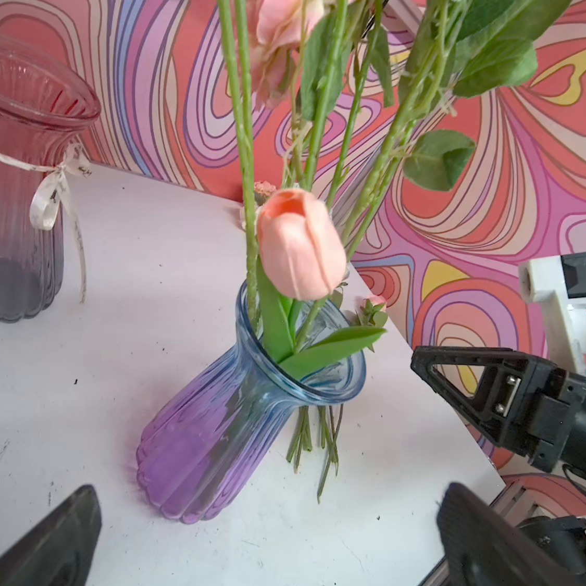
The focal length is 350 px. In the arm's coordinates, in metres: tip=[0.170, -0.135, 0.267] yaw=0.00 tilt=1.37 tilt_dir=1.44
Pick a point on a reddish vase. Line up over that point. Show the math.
Reddish vase: at (46, 118)
Where the gripper would land: below the image
Offset right in the image: about -0.144 m
Offset up in the image: about 0.217 m
Image right, in the arm's axes = (cos(yaw), sin(yaw)) = (cos(0.00), sin(0.00)) = (1.000, 0.000)
Image up, in the arm's axes = (-sin(yaw), cos(yaw)) = (0.000, 1.000)
Move = offset right * image right + offset up * image up = -0.144 * (1.000, 0.000) + 0.217 * (0.000, 1.000) = (-0.144, 0.217) m
Target = tip + move = (0.170, -0.135) + (-0.144, 0.217) = (0.026, 0.082) m
Length of the move = sqrt((-0.144)^2 + 0.217^2) = 0.260 m
Already lined up (within 0.02 m)? 0.260 >= 0.02, so no
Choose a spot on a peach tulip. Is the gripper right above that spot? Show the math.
Peach tulip: at (303, 257)
Where the gripper would land: below the image
Offset right in the image: about -0.004 m
Offset up in the image: about 0.070 m
Image right, in the arm's axes = (cos(yaw), sin(yaw)) = (cos(0.00), sin(0.00)) = (1.000, 0.000)
Image up, in the arm's axes = (-sin(yaw), cos(yaw)) = (0.000, 1.000)
Move = offset right * image right + offset up * image up = -0.004 * (1.000, 0.000) + 0.070 * (0.000, 1.000) = (-0.004, 0.070) m
Target = tip + move = (0.170, -0.135) + (-0.004, 0.070) = (0.166, -0.065) m
Length of the move = sqrt((-0.004)^2 + 0.070^2) = 0.070 m
Lined up (within 0.02 m)? 0.070 >= 0.02, so no
